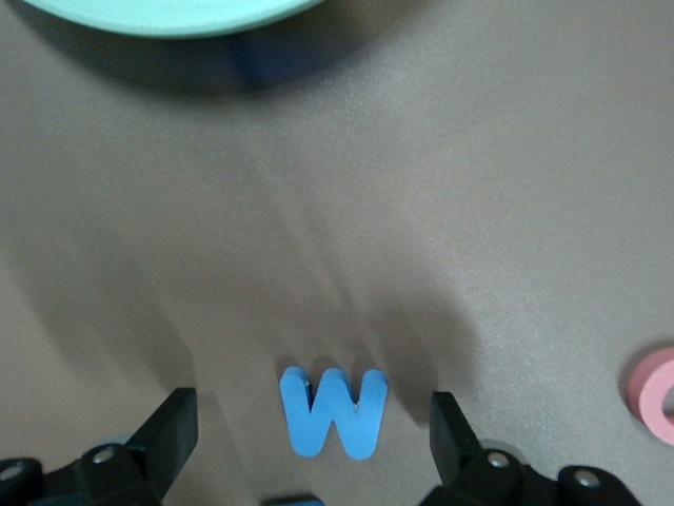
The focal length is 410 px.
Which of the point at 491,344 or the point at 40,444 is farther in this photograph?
the point at 40,444

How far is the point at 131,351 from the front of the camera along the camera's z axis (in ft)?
0.519

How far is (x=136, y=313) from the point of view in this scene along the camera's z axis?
0.156 m

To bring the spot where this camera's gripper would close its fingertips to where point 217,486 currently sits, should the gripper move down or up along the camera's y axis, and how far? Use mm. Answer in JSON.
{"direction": "down", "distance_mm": 29}

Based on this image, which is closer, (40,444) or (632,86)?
(632,86)

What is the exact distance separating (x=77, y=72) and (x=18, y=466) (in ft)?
0.417

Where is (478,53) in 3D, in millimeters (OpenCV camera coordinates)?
(46, -68, 134)

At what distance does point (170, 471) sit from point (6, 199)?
11.9cm

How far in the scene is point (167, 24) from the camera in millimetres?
111

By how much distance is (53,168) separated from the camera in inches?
5.97

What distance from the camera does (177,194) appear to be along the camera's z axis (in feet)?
0.488

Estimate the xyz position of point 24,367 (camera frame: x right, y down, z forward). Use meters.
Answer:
(-0.127, 0.044, 0.163)

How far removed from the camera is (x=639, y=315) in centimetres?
14.0

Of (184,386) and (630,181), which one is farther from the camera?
(184,386)

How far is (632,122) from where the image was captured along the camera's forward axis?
0.133 m

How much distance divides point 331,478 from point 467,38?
0.166 meters

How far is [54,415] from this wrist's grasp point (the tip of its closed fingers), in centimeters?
10.6

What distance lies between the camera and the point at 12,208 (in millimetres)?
155

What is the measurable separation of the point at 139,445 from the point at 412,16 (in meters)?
0.157

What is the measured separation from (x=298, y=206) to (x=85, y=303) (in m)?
0.092

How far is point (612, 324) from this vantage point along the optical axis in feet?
0.463

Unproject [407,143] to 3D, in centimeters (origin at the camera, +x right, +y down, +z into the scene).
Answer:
(2.3, -3.9, 14.0)

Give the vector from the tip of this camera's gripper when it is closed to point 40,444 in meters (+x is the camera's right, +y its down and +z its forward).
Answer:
(-0.113, 0.014, 0.002)

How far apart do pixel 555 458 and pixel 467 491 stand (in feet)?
0.270

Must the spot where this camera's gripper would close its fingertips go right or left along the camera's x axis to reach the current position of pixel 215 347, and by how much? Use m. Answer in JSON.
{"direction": "left", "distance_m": 0.037}
